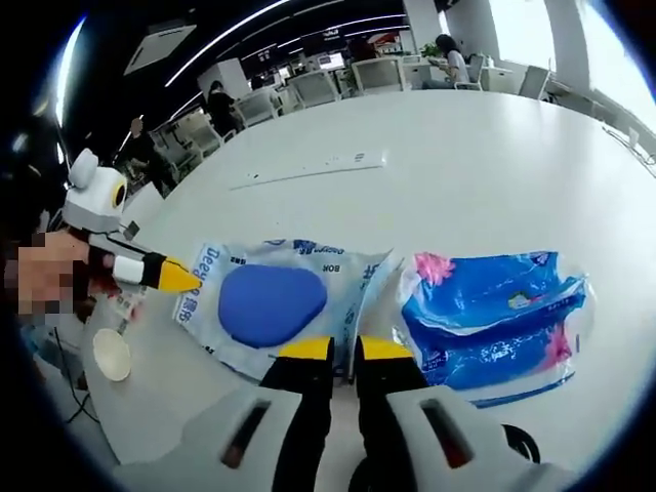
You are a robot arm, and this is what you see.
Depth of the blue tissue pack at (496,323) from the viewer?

8.7 cm

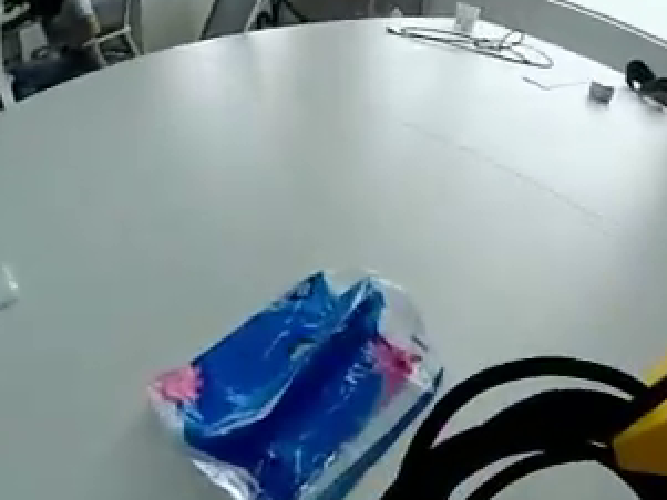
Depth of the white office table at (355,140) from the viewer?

49.9 cm

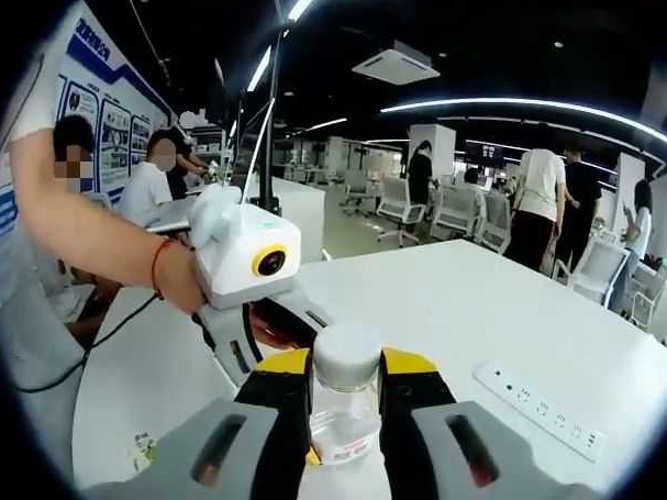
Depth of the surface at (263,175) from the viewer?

57.4 cm

